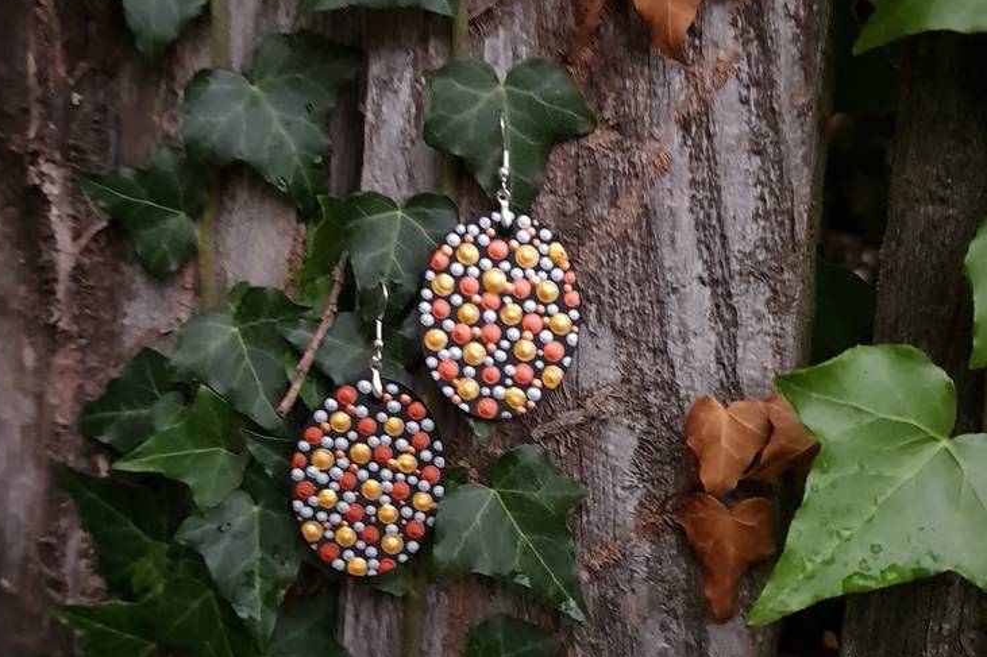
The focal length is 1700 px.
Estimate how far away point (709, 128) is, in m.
0.320
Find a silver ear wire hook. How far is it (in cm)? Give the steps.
Pixel: (380, 341)
Endpoints: (376, 393), (382, 281)
Size in the image = sqrt((382 - 376)**2 + (393 - 281)**2) = 112 px
Real size ~ 2.2 cm
Depth = focal length * real size / size in the image = 1700 * 2.2 / 112 = 33.4 cm
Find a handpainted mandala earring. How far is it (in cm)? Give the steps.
Pixel: (498, 310)
Endpoints: (496, 416), (504, 116)
Size in the image = sqrt((504 - 496)**2 + (416 - 116)**2) = 300 px
Real size ~ 5.7 cm
Depth = focal length * real size / size in the image = 1700 * 5.7 / 300 = 32.3 cm
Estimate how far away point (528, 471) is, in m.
0.331
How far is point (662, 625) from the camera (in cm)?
33.5
